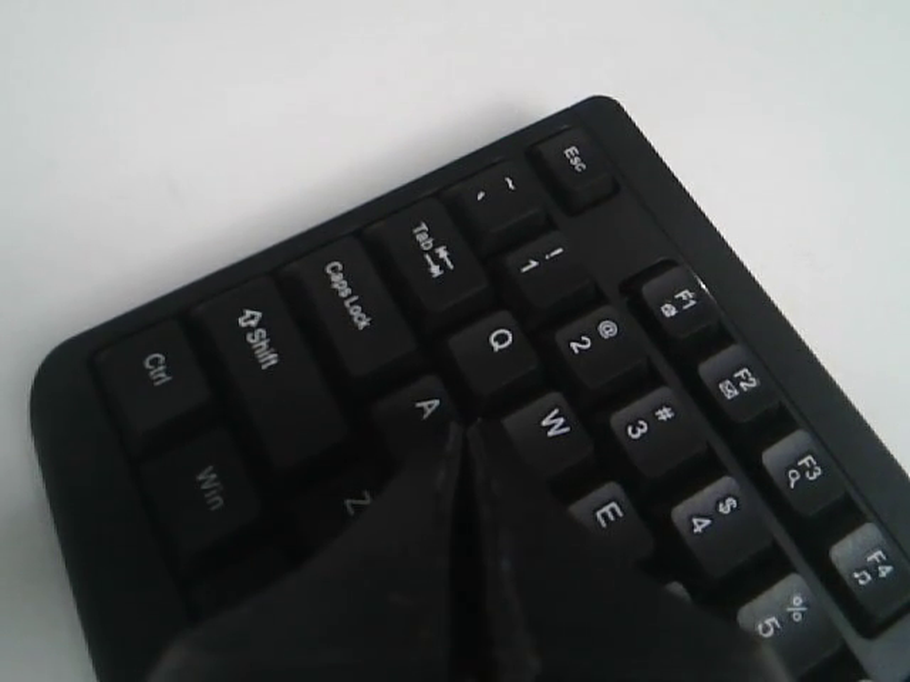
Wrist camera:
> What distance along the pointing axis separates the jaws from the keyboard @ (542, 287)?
Estimated 33 mm.
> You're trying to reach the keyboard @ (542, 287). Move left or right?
For the keyboard @ (542, 287), it's right.
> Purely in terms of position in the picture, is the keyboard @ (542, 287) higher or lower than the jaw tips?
The keyboard @ (542, 287) is higher in the picture.
